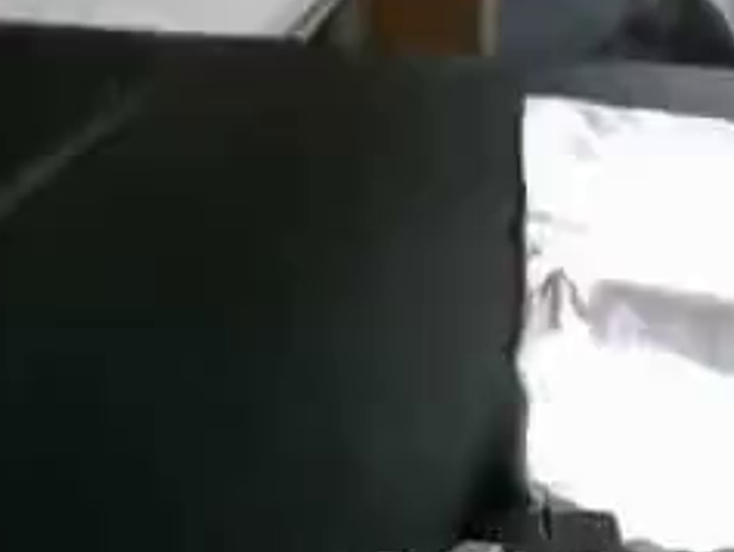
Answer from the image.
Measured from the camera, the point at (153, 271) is 38.4 centimeters away.
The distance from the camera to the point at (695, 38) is 368.7 centimeters.
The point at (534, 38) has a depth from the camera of 362.0 centimeters.
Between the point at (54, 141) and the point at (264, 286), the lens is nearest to the point at (264, 286).
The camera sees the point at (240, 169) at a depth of 46.5 centimeters.
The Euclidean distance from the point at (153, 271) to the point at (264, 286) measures 4.3 centimeters.
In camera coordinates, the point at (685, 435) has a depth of 29.0 centimeters.
